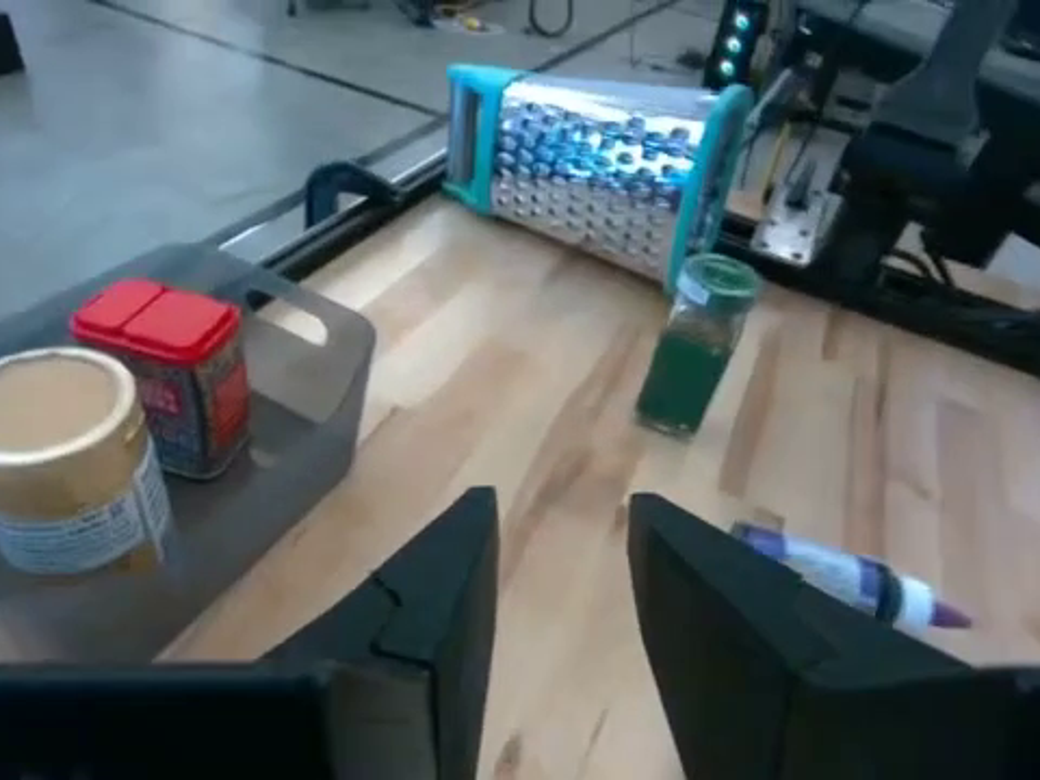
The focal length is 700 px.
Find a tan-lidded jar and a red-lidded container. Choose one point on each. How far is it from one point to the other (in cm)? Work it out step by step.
Tan-lidded jar: at (44, 440), depth: about 23.1 cm
Red-lidded container: at (163, 328), depth: about 31.5 cm
Difference across the image: about 4.6 cm
Depth difference = 31.5 - 23.1 = 8.4 cm
Distance = sqrt(difference across the image^2 + depth difference^2) = sqrt(4.6^2 + 8.4^2) = 9.6 cm
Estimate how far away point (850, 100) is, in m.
0.993
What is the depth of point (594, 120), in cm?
51.8
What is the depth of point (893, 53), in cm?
86.1
